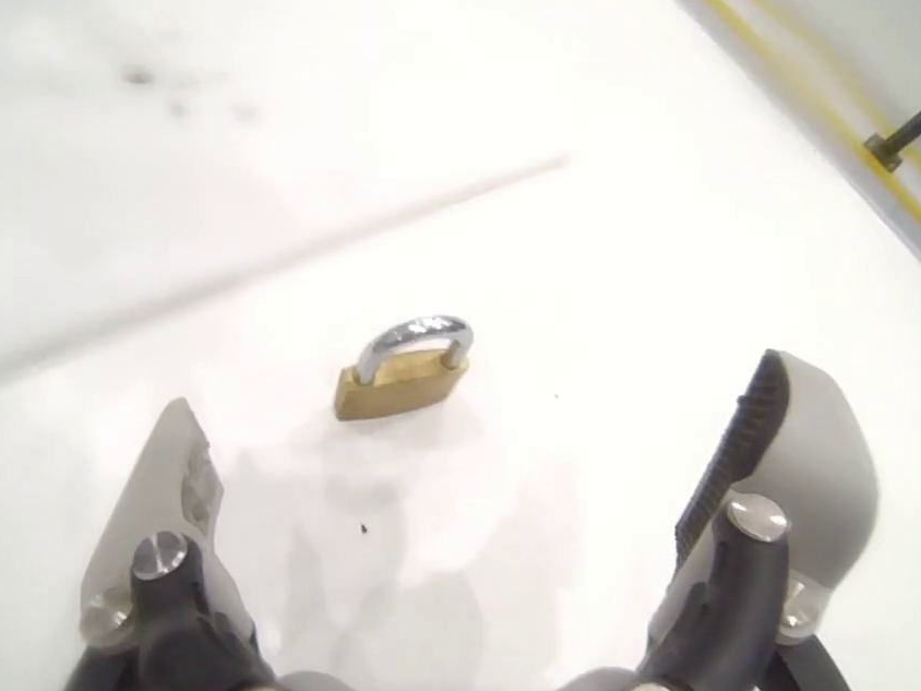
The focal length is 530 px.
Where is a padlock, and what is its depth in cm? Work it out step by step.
Location: (384, 383)
Opposite edges: (339, 383), (467, 351)
Span in the image = sqrt((467 - 339)^2 + (383 - 351)^2) = 132 px
Real span: about 4.5 cm
Distance = focal length * real span / span in the image = 530 * 4.5 / 132 = 18.1 cm
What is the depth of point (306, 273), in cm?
21.5
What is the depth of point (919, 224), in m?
1.61
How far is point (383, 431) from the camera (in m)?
0.20
